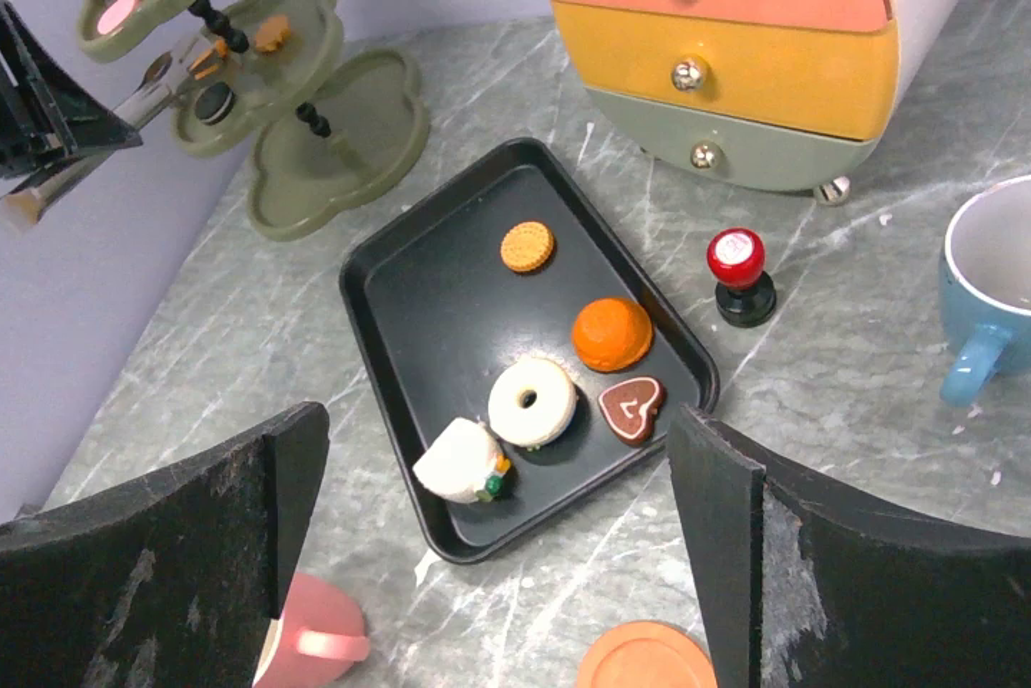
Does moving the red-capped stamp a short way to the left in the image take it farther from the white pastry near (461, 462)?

No

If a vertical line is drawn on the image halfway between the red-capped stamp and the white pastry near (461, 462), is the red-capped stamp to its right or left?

Right

